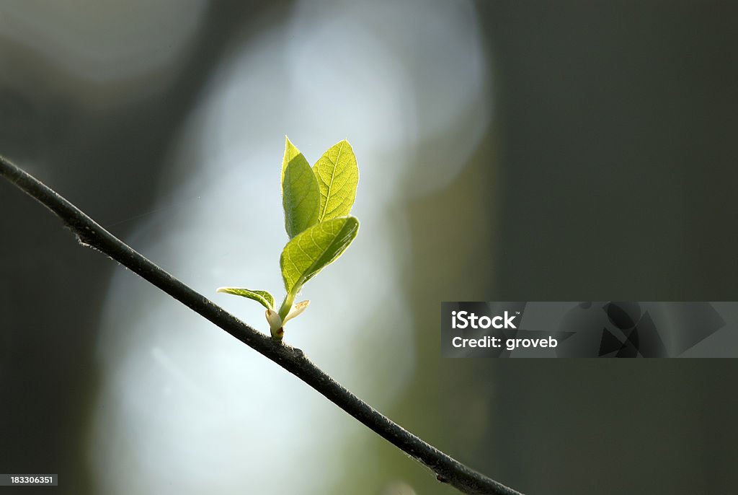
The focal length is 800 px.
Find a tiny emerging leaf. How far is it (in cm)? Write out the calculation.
Position in the image: (298, 191)
Edges: (288, 138), (302, 230)
Apparent span = sqrt((302 - 288)^2 + (230 - 138)^2) = 93 px
Actual span: about 2.4 cm
Depth = focal length * actual span / apparent span = 800 * 2.4 / 93 = 20.6 cm
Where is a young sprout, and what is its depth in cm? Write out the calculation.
Position in the image: (310, 225)
Edges: (272, 338), (344, 140)
Apparent span = sqrt((344 - 272)^2 + (338 - 140)^2) = 211 px
Actual span: about 5.4 cm
Depth = focal length * actual span / apparent span = 800 * 5.4 / 211 = 20.5 cm
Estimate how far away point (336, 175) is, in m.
0.219
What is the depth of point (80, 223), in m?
0.168
